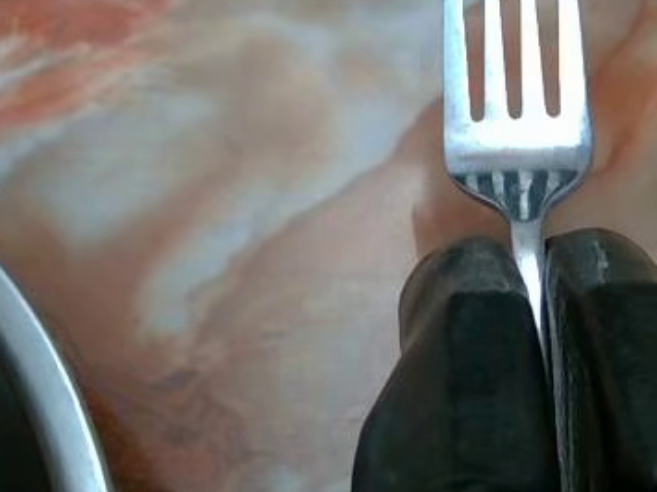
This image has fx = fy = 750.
[INFO] camera depth of the silver four-pronged fork located at (519, 147): 5 in
[INFO] more distant: the point at (339, 43) or the point at (141, 370): the point at (339, 43)
[INFO] nearest to cam (the point at (563, 100)|the point at (646, 71)): the point at (563, 100)
[INFO] range the point at (348, 86) to the silver four-pronged fork located at (519, 147): 2 in
[INFO] depth reading for the point at (604, 172): 6 in
[INFO] camera depth of the point at (63, 58): 7 in
[INFO] camera depth of the point at (348, 86): 7 in
[INFO] real distance the point at (563, 100) to the point at (141, 370): 3 in
